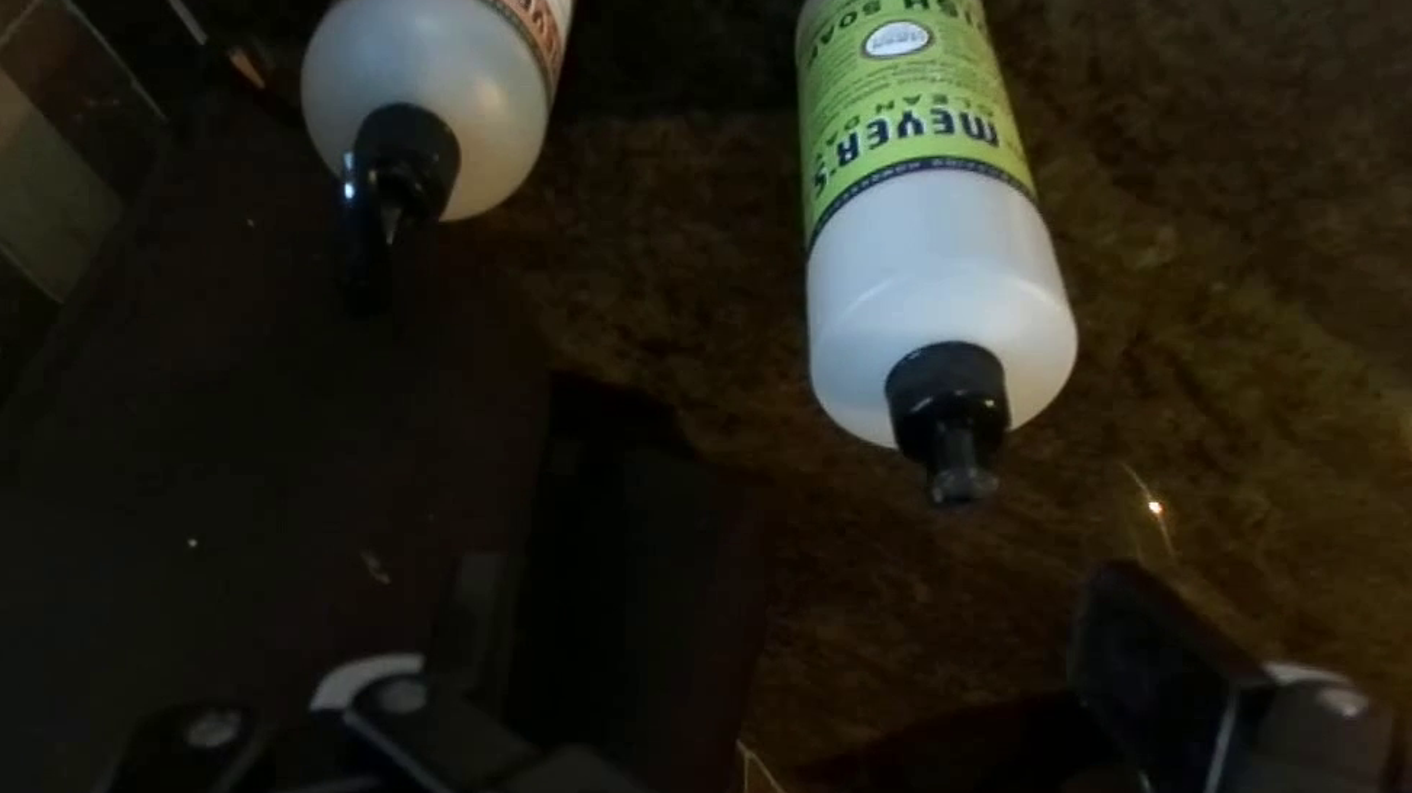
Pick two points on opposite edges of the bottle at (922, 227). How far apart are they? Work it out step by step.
Physical size ~ 5.7 cm
Edges: (807, 233), (1042, 222)
Size in the image = sqrt((1042 - 807)**2 + (233 - 222)**2) = 235 px
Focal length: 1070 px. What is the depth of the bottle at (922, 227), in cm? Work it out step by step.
Depth = focal length * physical size / size in the image = 1070 * 5.7 / 235 = 26.0 cm
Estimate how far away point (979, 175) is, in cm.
26.2
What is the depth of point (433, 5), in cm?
27.0
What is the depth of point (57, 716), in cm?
22.3
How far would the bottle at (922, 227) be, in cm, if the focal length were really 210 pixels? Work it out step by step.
Depth = focal length * physical size / size in the image = 210 * 5.7 / 235 = 5.1 cm
